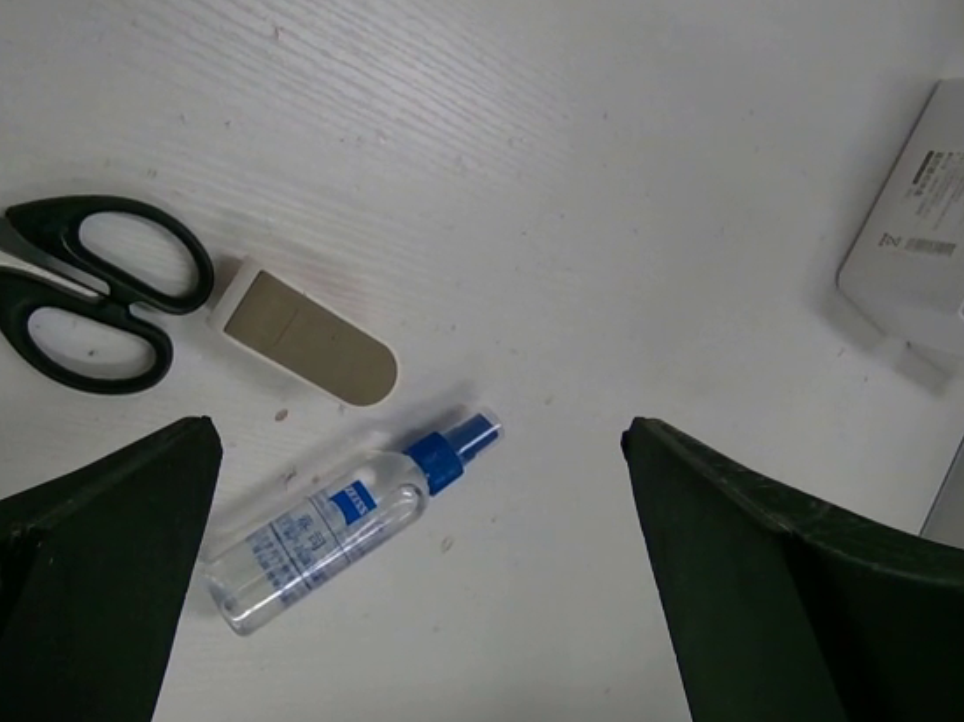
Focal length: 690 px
<question>how far is the beige eraser-like block @ 265,316 off the gripper centerline, left or right (mm)? A rough figure will do. Reply in plain English.</question>
<answer>From here, 53 mm to the left.</answer>
<question>how far left-right is the bottle @ 265,573 relative to the hand
I need it in mm. A rough figure will do. Reply in plain English.</question>
<answer>62 mm to the left, approximately.</answer>
<question>The bottle @ 265,573: how far in front of the fingers, along the direction the hand points (mm)? A rough figure will do. Reply in plain English.</question>
<answer>Roughly 15 mm ahead of the tips.</answer>
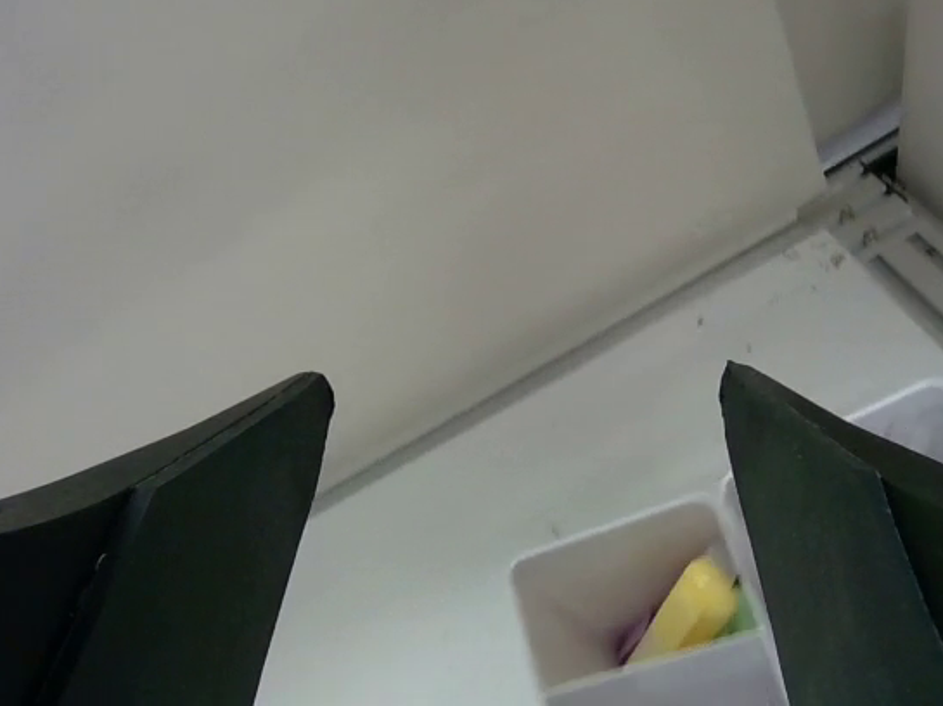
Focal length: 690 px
<question>how far is the yellow highlighter @ 701,603 off the gripper centerline, left or right (mm)? A rough figure will do. Reply in plain English.</question>
<answer>From here, 63 mm to the right.</answer>
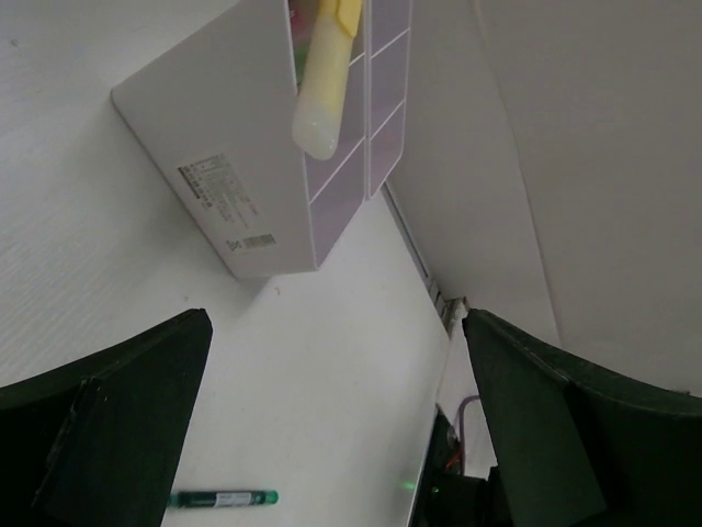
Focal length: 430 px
<question>how far is the yellow highlighter @ 323,90 off the gripper centerline, left or right (mm)? A rough figure will do. Reply in plain English.</question>
<answer>From here, 8 mm to the left.</answer>
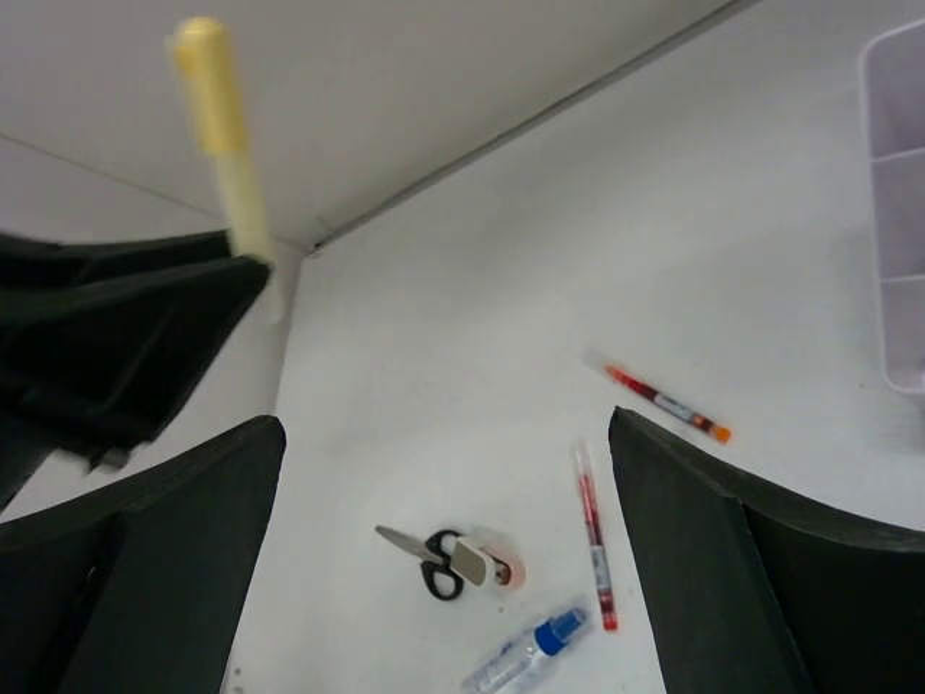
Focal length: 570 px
<question>how far is the red pen @ 583,456 off the gripper centerline, left or right (mm)? A rough figure will do. Reply in plain English.</question>
<answer>From here, 102 mm to the right.</answer>
